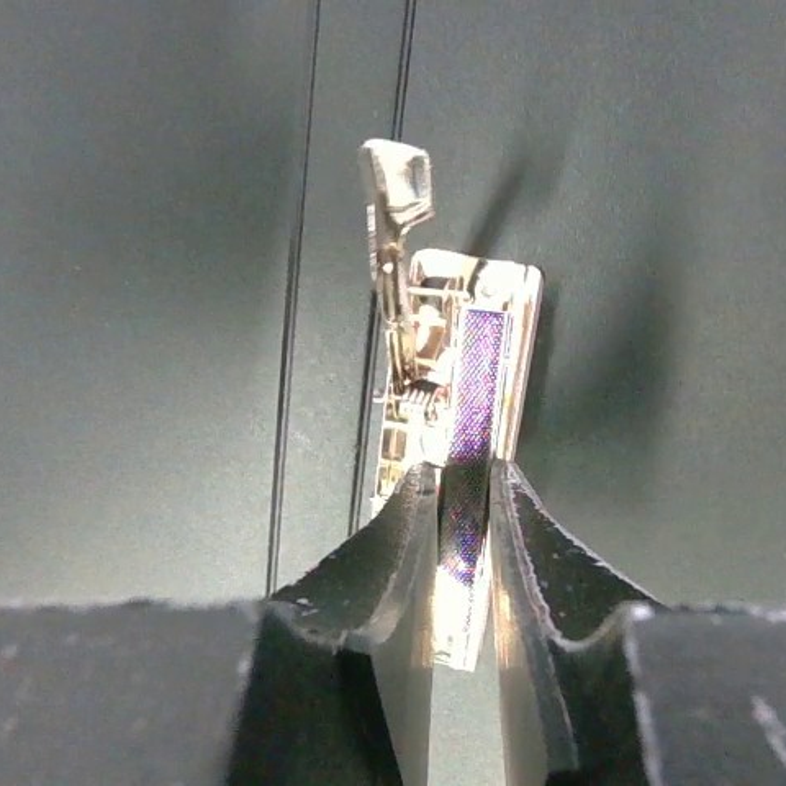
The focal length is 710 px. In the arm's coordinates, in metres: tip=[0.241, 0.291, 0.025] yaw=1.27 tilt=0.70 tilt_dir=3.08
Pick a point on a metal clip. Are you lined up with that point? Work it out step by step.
Metal clip: pixel (395, 164)
Spot straight below the gripper: (479, 456)
Gap right in the image ≈ -0.016 m
Gap up in the image ≈ 0.064 m
Image right, in the arm's axes = (cos(yaw), sin(yaw)) = (cos(1.27), sin(1.27)) = (0.296, 0.955)
Image up, in the arm's axes = (-sin(yaw), cos(yaw)) = (-0.955, 0.296)
Move = gap right × image right + gap up × image up = -0.016 × (0.296, 0.955) + 0.064 × (-0.955, 0.296) = (-0.066, 0.004) m
Target = tip + move = (0.241, 0.291) + (-0.066, 0.004) = (0.175, 0.295) m
Length of the move = √((-0.066)² + 0.004²) = 0.066 m
Lined up (within 0.02 m)? 0.066 ≥ 0.02, so no
